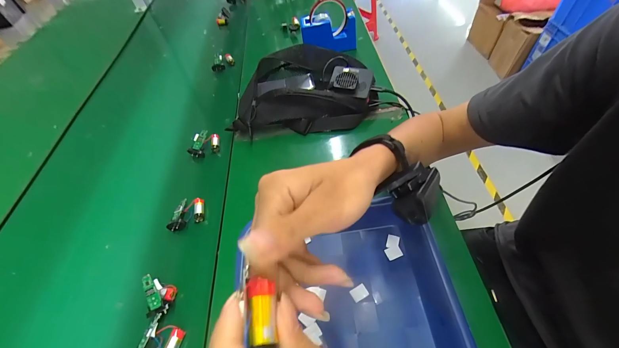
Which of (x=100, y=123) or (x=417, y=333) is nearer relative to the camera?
(x=417, y=333)

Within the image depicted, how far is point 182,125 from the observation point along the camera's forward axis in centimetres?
80.2

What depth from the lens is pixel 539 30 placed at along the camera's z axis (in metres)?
1.415

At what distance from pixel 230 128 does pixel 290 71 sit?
188 mm

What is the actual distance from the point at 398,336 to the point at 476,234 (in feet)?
0.848

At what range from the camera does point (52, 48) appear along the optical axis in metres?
0.926

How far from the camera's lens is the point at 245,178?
1.620 feet

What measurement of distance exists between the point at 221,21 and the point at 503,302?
100.1cm

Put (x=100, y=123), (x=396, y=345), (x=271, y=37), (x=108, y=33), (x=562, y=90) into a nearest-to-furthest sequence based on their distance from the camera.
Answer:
(x=562, y=90), (x=396, y=345), (x=100, y=123), (x=271, y=37), (x=108, y=33)

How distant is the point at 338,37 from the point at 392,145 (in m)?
0.513

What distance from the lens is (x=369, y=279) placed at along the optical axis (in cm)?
33.3

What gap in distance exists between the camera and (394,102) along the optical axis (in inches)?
19.88

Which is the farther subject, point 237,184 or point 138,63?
point 138,63

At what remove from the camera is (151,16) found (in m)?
0.976

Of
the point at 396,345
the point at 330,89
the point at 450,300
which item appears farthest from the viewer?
the point at 330,89

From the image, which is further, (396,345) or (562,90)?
(396,345)

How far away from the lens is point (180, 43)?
3.324ft

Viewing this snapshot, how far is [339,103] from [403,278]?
0.311 metres

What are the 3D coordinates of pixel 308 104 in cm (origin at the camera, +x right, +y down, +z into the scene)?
(-0.3, -13.1, 48.9)

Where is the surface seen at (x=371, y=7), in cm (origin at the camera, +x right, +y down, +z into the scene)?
(49.6, -133.8, 210.4)

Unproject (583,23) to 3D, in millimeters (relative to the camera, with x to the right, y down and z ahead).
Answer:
(1239, -680, 1182)

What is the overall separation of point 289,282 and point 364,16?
7.836 ft

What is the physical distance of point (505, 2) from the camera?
1637mm
